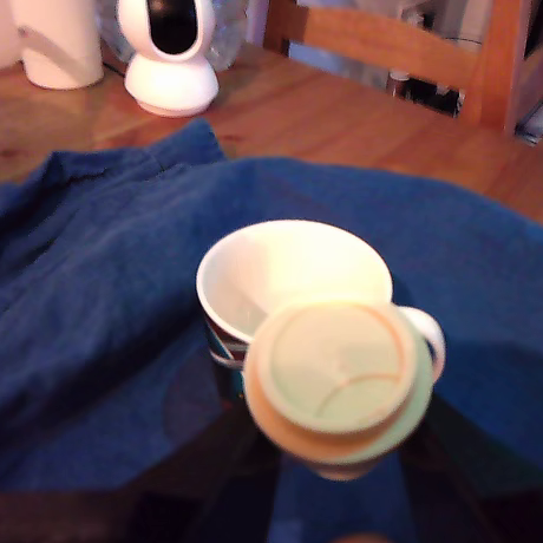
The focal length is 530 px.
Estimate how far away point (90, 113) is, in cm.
46.7
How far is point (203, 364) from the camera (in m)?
0.27
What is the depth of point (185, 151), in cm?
38.0
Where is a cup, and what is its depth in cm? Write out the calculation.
Location: (341, 373)
Edge pixels: (252, 343), (423, 415)
Size in the image = √((423 - 252)² + (415 - 343)²) = 186 px
Actual size ≈ 3.3 cm
Distance = focal length · actual size / size in the image = 530 · 3.3 / 186 = 9.4 cm
